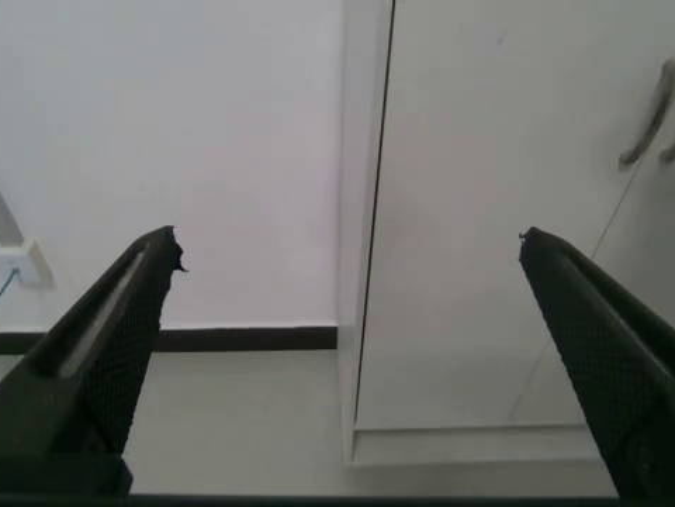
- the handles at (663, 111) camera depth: 375 millimetres
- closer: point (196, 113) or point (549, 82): Point (549, 82)
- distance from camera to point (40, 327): 833 millimetres
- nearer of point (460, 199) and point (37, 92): Point (460, 199)
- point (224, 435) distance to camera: 791 millimetres
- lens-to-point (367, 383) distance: 607 millimetres
